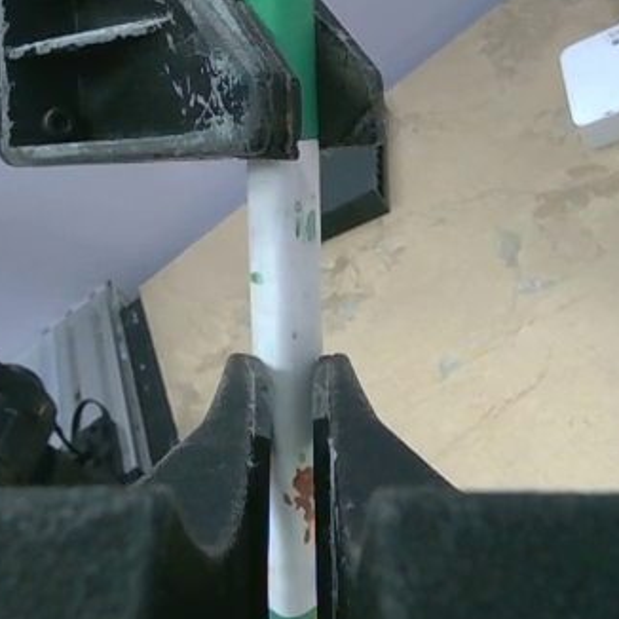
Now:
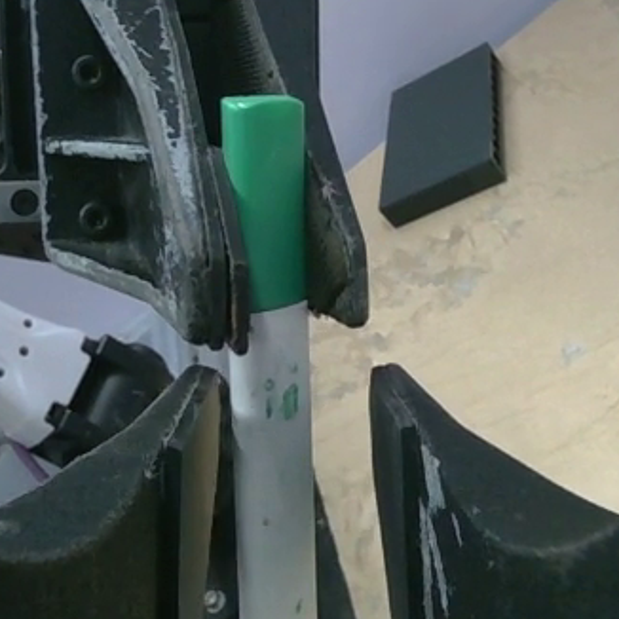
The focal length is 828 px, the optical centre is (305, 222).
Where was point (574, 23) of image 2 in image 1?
[454, 70]
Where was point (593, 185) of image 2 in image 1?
[469, 212]
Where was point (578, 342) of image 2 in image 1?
[454, 357]
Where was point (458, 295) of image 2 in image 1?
[342, 319]
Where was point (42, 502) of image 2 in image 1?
on the gripper
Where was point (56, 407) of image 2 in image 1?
out of view
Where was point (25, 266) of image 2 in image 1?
out of view
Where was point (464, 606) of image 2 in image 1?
on the gripper
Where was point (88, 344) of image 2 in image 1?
out of view
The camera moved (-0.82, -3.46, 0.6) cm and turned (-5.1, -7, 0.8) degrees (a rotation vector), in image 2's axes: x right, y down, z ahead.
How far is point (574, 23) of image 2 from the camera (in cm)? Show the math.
Match in image 1: (454, 70)
Lens distortion: small
With the camera's turn undone = (454, 70) rotated by (5.1, 7, -0.8) degrees = (563, -17)
Parallax in y = -17 - 23 = -40 px
Pixels from centre = -17 - 222 = -239 px
Depth = (focal length * move down - pixels from centre * move ahead) / parallax = (828 * (-3.46) - (-239) * 0.6) / (-40) = (-2864.88 - (-143.4)) / (-40) = -2721.48 / (-40) = 68.0 cm
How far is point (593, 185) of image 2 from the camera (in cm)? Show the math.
Match in image 1: (469, 212)
Lens distortion: small
With the camera's turn undone = (469, 212) rotated by (5.1, 7, -0.8) degrees = (578, 133)
Parallax in y = 133 - 185 = -52 px
Pixels from centre = 133 - 222 = -89 px
Depth = (focal length * move down - pixels from centre * move ahead) / parallax = (828 * (-3.46) - (-89) * 0.6) / (-52) = (-2864.88 - (-53.4)) / (-52) = -2811.48 / (-52) = 54.1 cm
